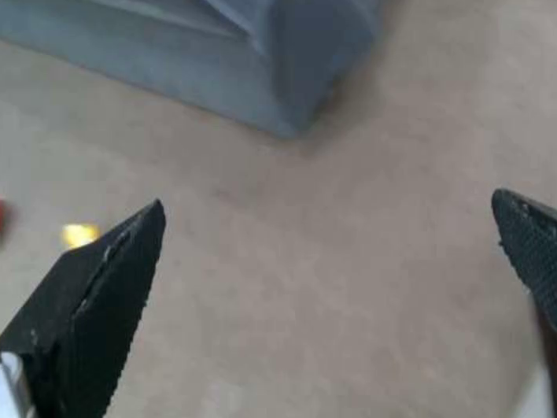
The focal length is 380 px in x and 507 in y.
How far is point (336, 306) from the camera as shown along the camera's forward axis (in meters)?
0.55

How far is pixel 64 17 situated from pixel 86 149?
0.27 meters

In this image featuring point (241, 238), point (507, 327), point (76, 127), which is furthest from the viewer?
point (76, 127)

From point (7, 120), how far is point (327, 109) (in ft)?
2.30

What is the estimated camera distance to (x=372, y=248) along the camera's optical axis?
0.58 m

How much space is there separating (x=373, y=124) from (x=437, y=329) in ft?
1.03

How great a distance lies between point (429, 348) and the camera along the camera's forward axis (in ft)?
1.64

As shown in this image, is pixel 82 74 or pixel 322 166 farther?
pixel 82 74

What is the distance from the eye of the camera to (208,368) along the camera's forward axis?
1.729ft

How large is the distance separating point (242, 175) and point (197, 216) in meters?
0.10

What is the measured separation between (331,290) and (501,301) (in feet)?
0.76

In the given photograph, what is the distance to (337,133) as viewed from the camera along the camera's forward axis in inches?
28.18

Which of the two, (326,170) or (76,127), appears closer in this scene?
(326,170)

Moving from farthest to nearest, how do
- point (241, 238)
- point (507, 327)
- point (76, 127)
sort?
point (76, 127) → point (241, 238) → point (507, 327)

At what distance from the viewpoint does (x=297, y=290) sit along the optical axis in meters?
0.57

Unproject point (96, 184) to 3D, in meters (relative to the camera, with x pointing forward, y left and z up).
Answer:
(0.729, 0.338, 0.034)

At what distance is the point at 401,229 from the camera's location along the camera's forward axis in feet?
1.95

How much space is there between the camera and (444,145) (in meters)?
0.67

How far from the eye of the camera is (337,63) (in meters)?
0.62

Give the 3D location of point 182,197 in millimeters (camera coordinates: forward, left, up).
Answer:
(684, 168, 16)

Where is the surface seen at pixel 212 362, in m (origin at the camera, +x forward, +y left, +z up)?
(0.530, 0.088, -0.155)

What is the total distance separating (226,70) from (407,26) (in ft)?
1.44

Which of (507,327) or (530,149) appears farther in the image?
(530,149)
